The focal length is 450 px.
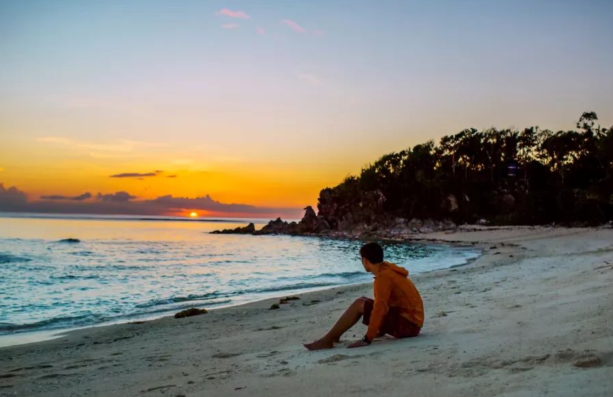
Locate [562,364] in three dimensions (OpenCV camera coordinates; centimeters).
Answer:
(204, 132, 356)

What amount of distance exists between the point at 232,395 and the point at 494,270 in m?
13.8

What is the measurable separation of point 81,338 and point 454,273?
40.7 ft

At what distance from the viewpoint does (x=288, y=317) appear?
966 centimetres

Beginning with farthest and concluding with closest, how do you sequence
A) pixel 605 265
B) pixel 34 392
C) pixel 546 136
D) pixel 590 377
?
pixel 546 136 > pixel 605 265 > pixel 34 392 > pixel 590 377

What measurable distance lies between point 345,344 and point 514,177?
6735 centimetres

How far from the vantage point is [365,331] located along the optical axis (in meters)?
6.88

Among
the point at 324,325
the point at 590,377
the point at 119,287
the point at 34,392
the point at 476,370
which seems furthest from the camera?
the point at 119,287

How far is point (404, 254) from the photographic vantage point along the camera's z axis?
31445mm

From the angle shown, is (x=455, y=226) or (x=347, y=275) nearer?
(x=347, y=275)

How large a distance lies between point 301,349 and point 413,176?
7682 cm

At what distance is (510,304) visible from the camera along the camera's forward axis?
23.9ft

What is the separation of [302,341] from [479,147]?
7018 cm

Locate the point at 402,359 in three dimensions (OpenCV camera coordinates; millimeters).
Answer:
(964, 1611, 4465)

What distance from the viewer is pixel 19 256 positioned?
29353mm

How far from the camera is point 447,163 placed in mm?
75197

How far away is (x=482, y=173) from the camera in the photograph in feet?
233

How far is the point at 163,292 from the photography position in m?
15.7

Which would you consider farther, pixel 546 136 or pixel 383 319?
pixel 546 136

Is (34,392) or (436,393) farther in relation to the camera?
(34,392)

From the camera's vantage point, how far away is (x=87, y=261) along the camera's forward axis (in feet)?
88.2

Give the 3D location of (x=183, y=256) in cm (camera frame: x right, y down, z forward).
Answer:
(-923, 436, 3366)

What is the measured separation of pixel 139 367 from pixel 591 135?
6225 cm
